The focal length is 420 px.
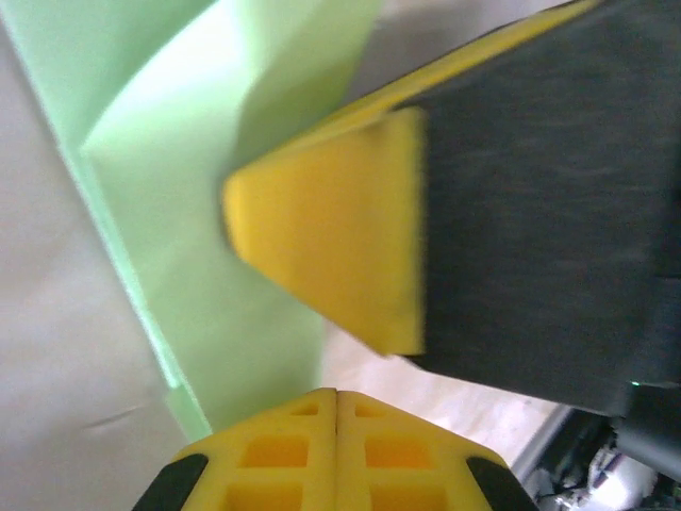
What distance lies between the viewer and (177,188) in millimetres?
74

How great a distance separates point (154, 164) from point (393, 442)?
0.205ft

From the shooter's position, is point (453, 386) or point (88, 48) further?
point (453, 386)

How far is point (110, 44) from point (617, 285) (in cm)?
7.8

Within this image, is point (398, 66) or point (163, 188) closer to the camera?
point (163, 188)

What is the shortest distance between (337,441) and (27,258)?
0.056 metres

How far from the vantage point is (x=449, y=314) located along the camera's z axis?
0.180ft

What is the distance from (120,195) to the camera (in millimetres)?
68

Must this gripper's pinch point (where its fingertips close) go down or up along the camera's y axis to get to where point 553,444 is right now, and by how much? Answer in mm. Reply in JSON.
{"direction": "down", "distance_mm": 80}

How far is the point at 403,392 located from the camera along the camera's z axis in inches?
5.37

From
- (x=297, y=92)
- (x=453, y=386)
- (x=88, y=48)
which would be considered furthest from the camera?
(x=453, y=386)

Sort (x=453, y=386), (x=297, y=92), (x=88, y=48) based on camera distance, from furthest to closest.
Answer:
(x=453, y=386) > (x=297, y=92) > (x=88, y=48)

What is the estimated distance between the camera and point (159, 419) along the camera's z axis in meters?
0.082

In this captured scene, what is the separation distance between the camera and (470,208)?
0.050 meters

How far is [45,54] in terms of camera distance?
0.058 meters

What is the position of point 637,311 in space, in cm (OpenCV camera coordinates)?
(3.8, 0.7, 5.2)

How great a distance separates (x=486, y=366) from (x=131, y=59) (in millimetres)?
70

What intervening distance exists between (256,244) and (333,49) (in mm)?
47

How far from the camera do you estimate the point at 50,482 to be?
0.236 ft

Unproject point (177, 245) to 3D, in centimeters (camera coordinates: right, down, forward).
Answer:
(-2.9, -0.3, 7.7)

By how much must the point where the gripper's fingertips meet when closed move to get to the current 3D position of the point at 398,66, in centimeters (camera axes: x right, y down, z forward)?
(1.5, -8.1, 0.8)

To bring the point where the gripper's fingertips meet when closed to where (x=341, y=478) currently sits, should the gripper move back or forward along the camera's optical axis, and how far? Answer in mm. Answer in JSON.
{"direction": "back", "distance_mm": 35}

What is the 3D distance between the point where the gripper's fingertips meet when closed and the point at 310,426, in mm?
21

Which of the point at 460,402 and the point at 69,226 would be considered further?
the point at 460,402

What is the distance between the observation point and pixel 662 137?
4.5cm

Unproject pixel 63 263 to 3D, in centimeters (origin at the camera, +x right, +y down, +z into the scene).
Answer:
(-4.3, 0.1, 6.5)
